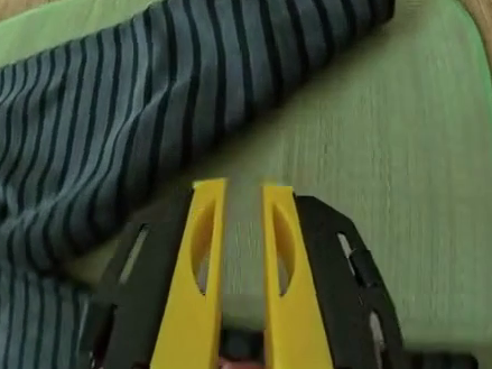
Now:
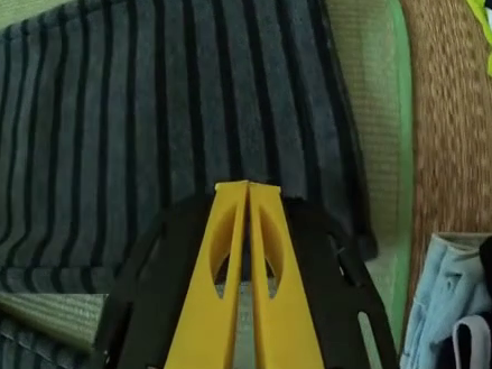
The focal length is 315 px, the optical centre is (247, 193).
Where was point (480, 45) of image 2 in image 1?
out of view
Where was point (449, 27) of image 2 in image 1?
out of view
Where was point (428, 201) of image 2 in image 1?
out of view
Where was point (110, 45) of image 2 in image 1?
[245, 42]
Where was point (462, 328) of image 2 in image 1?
out of view
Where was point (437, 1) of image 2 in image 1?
out of view
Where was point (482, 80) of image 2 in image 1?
out of view
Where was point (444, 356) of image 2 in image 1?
out of view
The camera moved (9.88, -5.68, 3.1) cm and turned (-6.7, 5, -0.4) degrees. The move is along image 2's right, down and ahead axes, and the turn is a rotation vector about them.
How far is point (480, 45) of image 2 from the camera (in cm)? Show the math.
In image 1: out of view, so can't triangulate
Depth by eye ≈ 24.5 cm
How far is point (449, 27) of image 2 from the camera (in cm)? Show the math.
In image 1: out of view, so can't triangulate
Depth by eye ≈ 25.0 cm
